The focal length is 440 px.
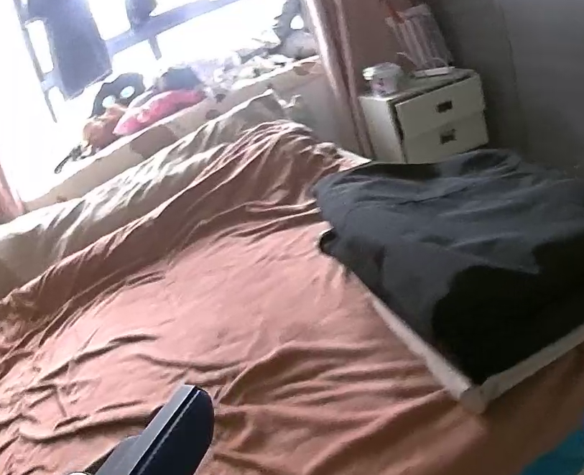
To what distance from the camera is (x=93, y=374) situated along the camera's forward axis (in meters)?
0.660

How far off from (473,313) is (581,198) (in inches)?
7.07

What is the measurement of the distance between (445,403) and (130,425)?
0.381 meters

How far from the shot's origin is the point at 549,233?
32.6 cm

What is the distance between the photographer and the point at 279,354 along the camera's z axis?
51.9 centimetres

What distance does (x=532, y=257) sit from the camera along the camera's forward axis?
11.91 inches

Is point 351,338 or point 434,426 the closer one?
point 434,426

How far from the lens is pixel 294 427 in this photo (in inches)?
16.44

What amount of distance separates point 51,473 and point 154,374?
21.3cm

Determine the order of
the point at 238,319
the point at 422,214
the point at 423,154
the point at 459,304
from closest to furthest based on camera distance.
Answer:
the point at 459,304 < the point at 422,214 < the point at 238,319 < the point at 423,154

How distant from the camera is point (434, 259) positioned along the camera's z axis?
0.323 meters

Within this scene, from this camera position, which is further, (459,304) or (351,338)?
(351,338)

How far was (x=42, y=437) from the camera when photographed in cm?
55.3

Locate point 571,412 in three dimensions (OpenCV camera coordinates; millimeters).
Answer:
(248, 162, 329)

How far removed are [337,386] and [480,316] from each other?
20.0 cm

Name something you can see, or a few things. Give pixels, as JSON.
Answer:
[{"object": "white nightstand", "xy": [431, 112]}]

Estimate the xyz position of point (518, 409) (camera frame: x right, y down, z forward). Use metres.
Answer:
(0.191, 0.151, 0.333)

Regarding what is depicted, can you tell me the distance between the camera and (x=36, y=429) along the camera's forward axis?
22.83 inches
